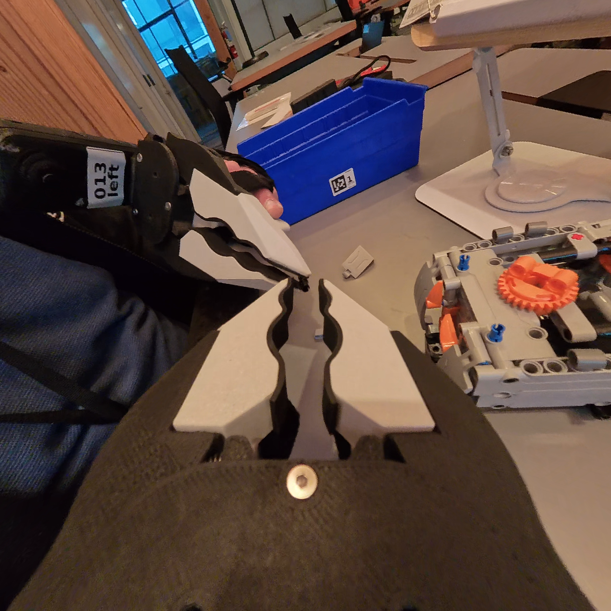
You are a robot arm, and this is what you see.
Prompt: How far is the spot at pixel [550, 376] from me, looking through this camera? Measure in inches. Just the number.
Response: 4.1

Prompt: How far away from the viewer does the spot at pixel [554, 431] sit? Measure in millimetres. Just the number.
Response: 165

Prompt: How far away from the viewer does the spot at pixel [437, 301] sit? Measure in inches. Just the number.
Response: 6.3

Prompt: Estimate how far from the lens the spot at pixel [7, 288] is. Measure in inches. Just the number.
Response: 8.4

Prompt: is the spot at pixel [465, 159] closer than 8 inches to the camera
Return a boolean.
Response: False

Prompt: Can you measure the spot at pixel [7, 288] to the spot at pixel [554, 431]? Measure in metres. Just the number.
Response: 0.422

